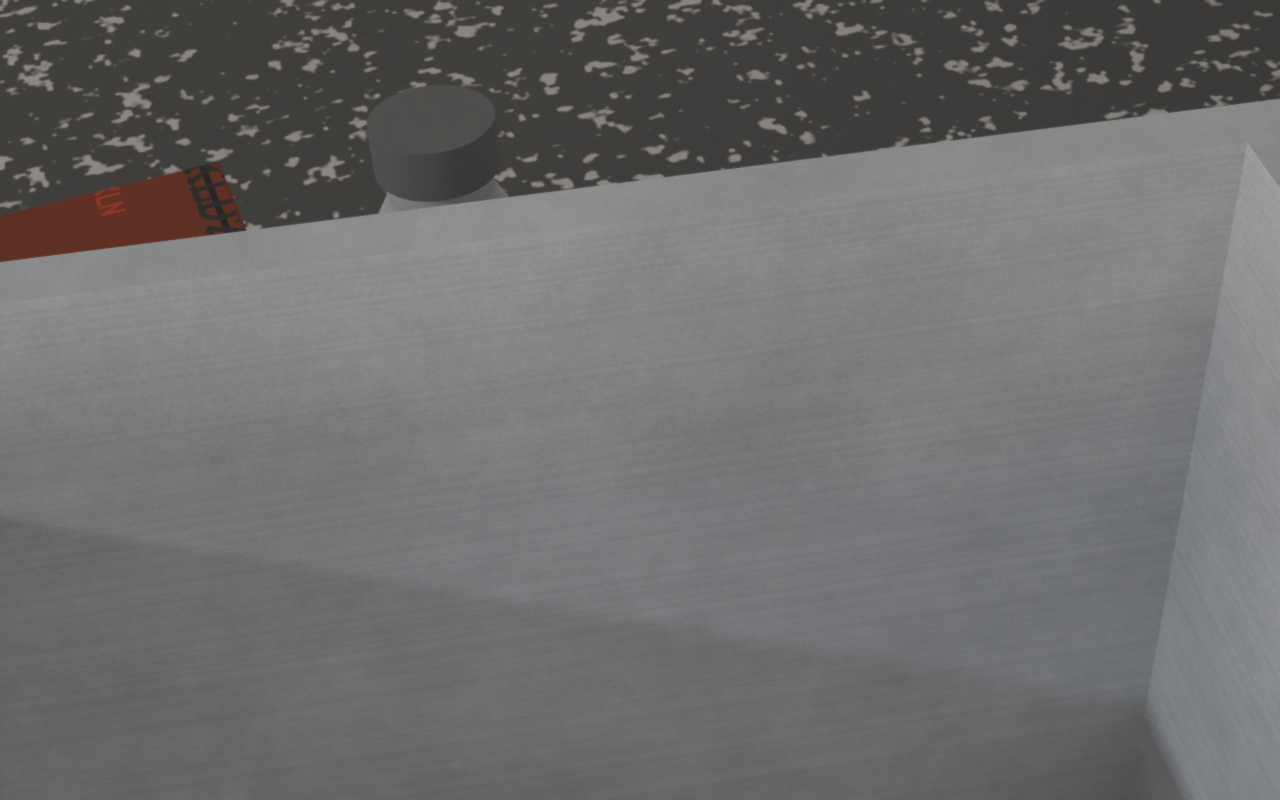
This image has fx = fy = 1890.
Q1. How far apart are pixel x=699, y=217 and pixel x=252, y=577 in real space, point to point? No need to be exact.
A1. 128 mm

Q2. please estimate depth for pixel x=699, y=217
No need to be exact.
A2. 364 mm

Q3. How far away from the viewer does pixel x=1024, y=319 sit? No need to be exact.
A3. 392 mm

